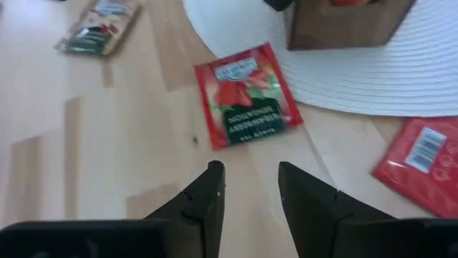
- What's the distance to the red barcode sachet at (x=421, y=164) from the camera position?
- 140 mm
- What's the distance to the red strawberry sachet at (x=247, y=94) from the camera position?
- 175 mm
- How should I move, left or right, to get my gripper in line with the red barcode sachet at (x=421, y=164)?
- right
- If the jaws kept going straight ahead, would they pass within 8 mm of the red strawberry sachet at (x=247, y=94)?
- no
